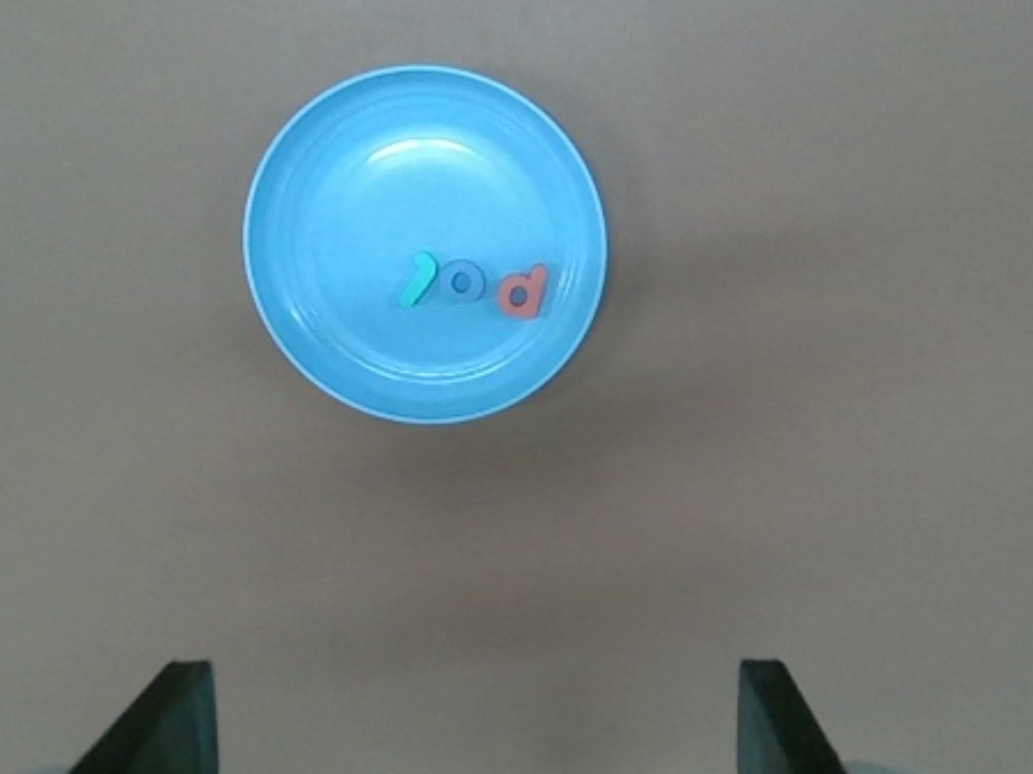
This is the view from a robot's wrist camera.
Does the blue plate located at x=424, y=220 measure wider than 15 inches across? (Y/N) N
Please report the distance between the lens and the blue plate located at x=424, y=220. I'd say 19.7 inches.
